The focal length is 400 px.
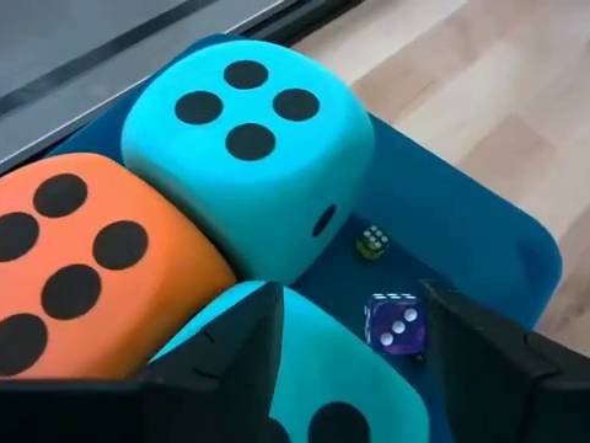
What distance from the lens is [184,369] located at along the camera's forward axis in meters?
0.061

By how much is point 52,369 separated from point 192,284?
0.043 m

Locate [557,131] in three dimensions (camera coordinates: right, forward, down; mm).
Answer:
(173, 251, -60)

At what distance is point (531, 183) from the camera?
0.767ft

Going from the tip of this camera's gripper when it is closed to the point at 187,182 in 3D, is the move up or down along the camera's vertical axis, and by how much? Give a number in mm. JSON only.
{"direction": "up", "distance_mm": 33}

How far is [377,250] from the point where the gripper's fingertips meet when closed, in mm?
97

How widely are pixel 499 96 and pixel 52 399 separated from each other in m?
0.297

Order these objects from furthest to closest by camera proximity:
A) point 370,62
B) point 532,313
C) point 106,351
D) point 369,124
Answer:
point 370,62, point 369,124, point 532,313, point 106,351

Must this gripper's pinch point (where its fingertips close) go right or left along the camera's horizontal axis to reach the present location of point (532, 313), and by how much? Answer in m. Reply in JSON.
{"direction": "right", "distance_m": 0.069}

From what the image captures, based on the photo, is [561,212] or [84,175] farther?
[561,212]

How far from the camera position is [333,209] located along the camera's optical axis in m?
0.172

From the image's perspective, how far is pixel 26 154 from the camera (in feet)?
0.739

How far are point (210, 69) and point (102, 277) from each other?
88mm

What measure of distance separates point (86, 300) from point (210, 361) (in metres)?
0.072

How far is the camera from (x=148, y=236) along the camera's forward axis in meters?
0.128

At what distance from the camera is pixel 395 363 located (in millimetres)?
185

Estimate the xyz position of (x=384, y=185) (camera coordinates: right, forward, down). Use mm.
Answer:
(43, 191, -18)

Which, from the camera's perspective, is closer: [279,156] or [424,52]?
[279,156]

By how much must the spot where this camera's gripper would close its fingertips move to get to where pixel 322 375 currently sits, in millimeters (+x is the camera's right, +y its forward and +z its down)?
(-8, 2, 23)

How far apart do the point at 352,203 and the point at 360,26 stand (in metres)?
0.172

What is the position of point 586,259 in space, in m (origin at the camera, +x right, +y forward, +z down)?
(0.164, 0.213, 0.021)

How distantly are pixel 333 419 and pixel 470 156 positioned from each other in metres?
0.193

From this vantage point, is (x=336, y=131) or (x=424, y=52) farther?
(x=424, y=52)

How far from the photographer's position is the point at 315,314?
12.0 cm

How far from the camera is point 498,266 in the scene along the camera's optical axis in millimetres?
169

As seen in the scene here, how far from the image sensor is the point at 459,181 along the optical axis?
6.29 inches

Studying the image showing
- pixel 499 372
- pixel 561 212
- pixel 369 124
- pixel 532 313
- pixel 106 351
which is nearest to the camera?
pixel 499 372
